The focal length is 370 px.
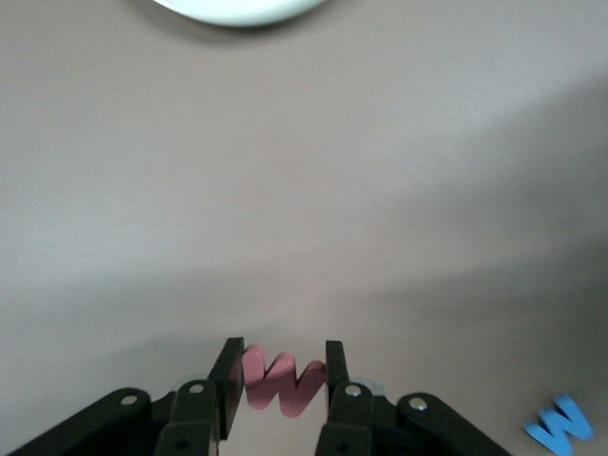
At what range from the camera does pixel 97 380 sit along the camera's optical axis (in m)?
0.27

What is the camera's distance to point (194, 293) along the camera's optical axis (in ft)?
0.88

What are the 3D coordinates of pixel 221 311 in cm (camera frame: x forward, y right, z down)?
(26.8, -6.2, 5.8)

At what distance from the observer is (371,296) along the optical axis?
266 millimetres

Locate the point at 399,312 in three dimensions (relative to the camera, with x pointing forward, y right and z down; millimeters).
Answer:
(266, 67, 58)

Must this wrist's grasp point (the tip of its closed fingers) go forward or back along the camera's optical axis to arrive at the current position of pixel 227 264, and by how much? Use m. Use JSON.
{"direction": "forward", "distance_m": 0.102}

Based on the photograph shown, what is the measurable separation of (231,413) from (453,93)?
244mm

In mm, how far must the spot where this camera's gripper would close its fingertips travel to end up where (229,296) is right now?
114

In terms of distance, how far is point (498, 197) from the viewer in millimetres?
261

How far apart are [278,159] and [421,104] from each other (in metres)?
0.11

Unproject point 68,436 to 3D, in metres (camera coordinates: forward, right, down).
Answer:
(0.093, -0.060, 0.052)

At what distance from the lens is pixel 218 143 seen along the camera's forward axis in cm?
26.3

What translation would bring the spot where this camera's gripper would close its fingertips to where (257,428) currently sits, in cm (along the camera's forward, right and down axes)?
(10.7, -2.6, 8.4)

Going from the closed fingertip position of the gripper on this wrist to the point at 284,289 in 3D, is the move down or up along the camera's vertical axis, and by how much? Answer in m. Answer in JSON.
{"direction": "up", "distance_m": 0.021}

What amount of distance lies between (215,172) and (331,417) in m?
0.20

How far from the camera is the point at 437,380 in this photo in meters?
0.27

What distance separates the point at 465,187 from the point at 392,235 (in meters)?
0.06

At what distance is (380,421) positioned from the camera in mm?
108

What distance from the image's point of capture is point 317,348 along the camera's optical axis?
26.8 centimetres

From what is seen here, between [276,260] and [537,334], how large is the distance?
19.6 centimetres

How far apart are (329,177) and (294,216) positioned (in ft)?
0.12

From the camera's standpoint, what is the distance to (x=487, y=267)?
263 millimetres
